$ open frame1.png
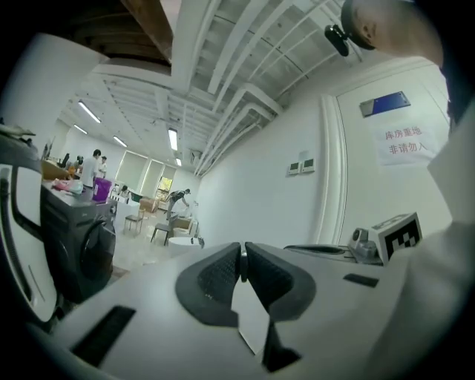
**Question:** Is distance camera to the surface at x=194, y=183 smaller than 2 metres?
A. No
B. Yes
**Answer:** A

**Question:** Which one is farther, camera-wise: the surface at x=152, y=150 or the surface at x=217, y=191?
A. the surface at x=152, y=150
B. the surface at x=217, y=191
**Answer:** A

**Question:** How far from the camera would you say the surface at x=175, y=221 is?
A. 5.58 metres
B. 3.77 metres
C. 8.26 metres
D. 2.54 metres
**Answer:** D

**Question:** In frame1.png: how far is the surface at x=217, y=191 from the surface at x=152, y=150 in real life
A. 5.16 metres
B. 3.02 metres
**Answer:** B

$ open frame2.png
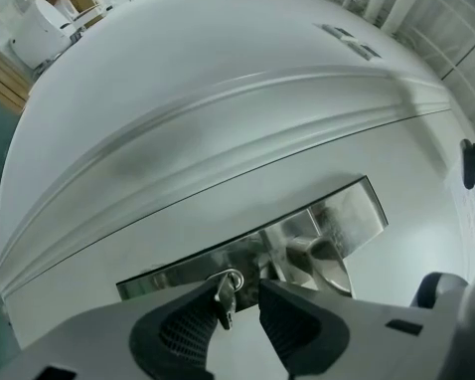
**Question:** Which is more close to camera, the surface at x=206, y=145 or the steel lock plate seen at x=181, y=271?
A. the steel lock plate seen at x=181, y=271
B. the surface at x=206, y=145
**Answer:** A

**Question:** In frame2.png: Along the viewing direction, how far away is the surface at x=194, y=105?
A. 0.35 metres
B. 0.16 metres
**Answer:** B

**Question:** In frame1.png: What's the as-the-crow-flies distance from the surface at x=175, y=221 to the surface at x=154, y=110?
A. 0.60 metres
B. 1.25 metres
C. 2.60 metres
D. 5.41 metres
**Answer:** C

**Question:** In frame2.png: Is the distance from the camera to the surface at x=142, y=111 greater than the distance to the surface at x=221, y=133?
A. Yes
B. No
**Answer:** A

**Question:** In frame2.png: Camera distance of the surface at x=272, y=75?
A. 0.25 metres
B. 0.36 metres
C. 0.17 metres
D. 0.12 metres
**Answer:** C

